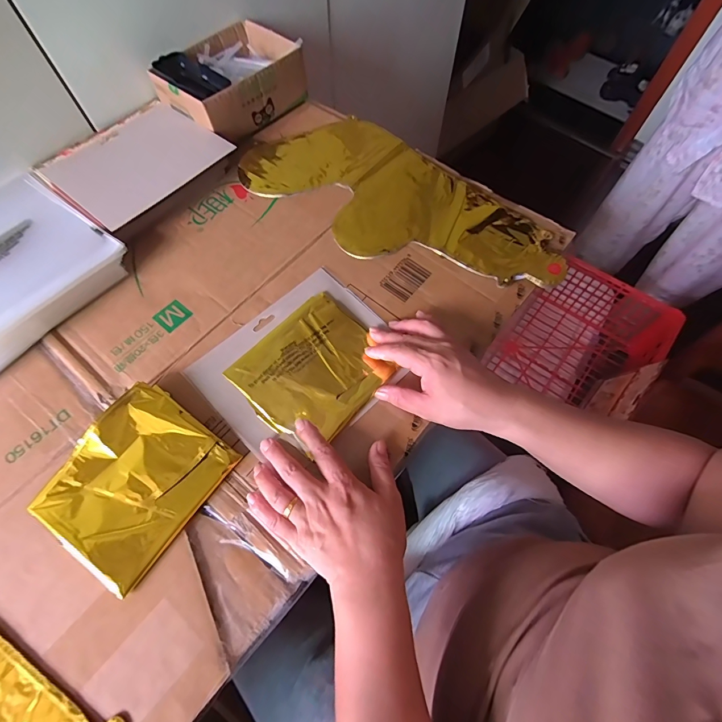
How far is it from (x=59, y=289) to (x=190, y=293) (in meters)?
0.133

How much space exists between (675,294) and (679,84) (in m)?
0.454

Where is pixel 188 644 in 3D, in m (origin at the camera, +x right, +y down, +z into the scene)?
(-0.138, 0.227, 0.303)

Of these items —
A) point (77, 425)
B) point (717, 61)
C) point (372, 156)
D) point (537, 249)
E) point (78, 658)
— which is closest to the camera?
point (78, 658)

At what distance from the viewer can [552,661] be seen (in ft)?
0.687

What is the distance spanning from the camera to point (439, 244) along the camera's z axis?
47.9 centimetres

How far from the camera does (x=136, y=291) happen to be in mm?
452

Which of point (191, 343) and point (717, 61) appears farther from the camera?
point (717, 61)

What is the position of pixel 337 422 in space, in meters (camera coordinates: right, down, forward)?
(-0.023, 0.061, 0.377)

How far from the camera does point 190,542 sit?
1.098 feet

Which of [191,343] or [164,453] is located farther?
[191,343]

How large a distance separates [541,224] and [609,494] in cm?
34.1

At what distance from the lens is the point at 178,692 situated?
0.289m

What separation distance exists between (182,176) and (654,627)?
628mm

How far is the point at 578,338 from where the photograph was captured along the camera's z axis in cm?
90.0

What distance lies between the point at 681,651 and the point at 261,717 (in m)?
0.513

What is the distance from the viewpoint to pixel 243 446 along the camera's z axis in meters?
0.369

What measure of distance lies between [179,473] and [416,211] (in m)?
0.414

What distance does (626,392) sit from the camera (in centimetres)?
68.9

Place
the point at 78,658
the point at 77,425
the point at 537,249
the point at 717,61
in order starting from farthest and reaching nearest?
the point at 717,61
the point at 537,249
the point at 77,425
the point at 78,658

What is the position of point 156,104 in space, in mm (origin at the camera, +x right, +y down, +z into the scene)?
(-307, -383, 567)

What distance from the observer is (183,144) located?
524 mm

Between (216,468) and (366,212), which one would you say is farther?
(366,212)
